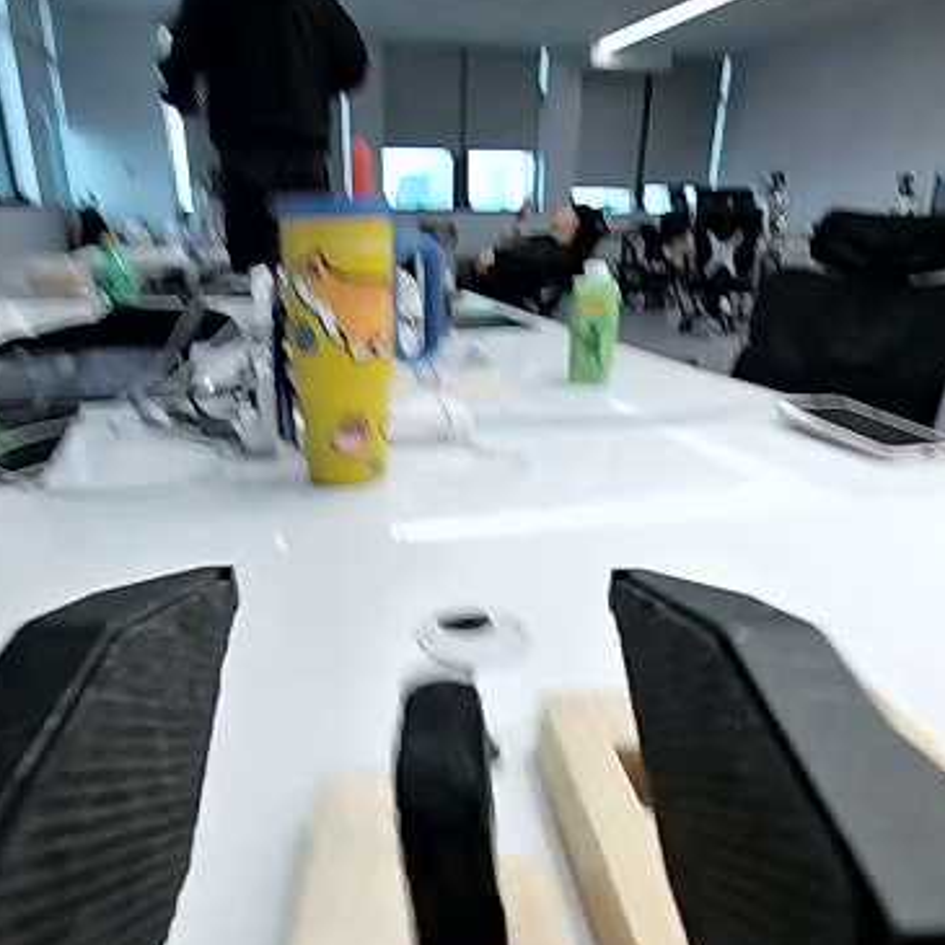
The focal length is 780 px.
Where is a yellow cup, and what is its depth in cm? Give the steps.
Position in the image: (335, 242)
Endpoints: (333, 199), (352, 483)
Apparent span = √((352 − 333)² + (483 − 199)²) = 285 px
Real span ≈ 21.0 cm
Depth = focal length × real span / apparent span = 780 × 21.0 / 285 = 57.5 cm
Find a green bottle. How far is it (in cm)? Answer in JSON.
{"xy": [594, 311], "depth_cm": 95.9}
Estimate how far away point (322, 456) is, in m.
0.626
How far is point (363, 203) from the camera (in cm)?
56.0
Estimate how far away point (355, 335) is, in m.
0.585
